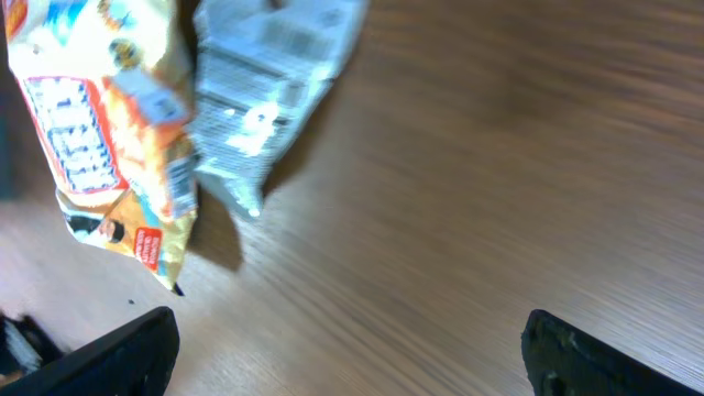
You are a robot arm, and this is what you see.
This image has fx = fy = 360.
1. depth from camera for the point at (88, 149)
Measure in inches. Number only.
9.0
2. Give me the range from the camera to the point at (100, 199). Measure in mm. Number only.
249
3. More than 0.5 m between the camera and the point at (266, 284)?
No.
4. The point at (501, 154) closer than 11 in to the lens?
Yes.
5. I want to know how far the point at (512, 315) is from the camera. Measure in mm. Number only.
162
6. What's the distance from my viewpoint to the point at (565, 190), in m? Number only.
0.141
